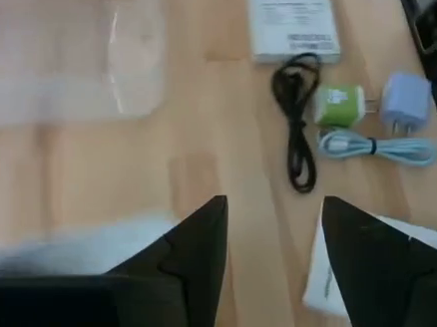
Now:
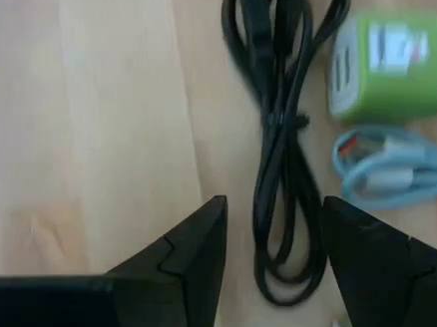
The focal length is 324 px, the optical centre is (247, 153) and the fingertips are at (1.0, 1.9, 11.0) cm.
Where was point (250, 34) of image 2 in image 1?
[283, 90]
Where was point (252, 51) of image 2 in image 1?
[283, 96]
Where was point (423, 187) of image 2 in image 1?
[353, 149]
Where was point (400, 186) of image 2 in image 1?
[343, 149]
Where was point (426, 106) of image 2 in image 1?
[347, 115]
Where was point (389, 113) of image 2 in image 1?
[335, 119]
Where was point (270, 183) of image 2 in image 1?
[292, 145]
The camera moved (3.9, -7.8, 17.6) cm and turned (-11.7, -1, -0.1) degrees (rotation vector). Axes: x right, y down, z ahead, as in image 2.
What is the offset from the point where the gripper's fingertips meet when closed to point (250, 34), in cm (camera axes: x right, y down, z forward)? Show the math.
Match in image 1: (283, 90)
Lens distortion: small
Corrected for the turn = (283, 90) rotated by (11.7, 1, 0.1) degrees = (291, 17)
Disparity in x = 291 - 250 = 41 px
Pixels from centre = 291 - 247 = 44 px
Depth = (focal length * move right - pixels from centre * move ahead) / disparity = (324 * 3.9 - 44 * 17.6) / 41 = (1263.6 - 774.4) / 41 = 489.2 / 41 = 11.9 cm
Right of the camera = (x - centre x) * depth / focal length = (250 - 247) * 11.9 / 324 = 0.1 cm
Down from the camera = (y - centre y) * depth / focal length = (34 - 153) * 11.9 / 324 = -4.4 cm
Offset = (right, down, depth) - fingertips = (0.1, -4.4, 11.9) - (1.0, 1.9, 11.0) = (-0.9, -6.3, 0.9) cm
Between the fingers? no
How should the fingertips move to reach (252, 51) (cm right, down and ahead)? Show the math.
Match in image 1: (283, 96)
Lens distortion: small
Corrected for the turn = (283, 96) rotated by (11.7, 1, 0.1) degrees = (291, 24)
Disparity in x = 291 - 252 = 39 px
Pixels from centre = 291 - 247 = 44 px
Depth = (focal length * move right - pixels from centre * move ahead) / disparity = (324 * 3.9 - 44 * 17.6) / 39 = (1263.6 - 774.4) / 39 = 489.2 / 39 = 12.5 cm
Right of the camera = (x - centre x) * depth / focal length = (252 - 247) * 12.5 / 324 = 0.2 cm
Down from the camera = (y - centre y) * depth / focal length = (51 - 153) * 12.5 / 324 = -3.9 cm
Offset = (right, down, depth) - fingertips = (0.2, -3.9, 12.5) - (1.0, 1.9, 11.0) = (-0.8, -5.8, 1.5) cm
Between the fingers? no
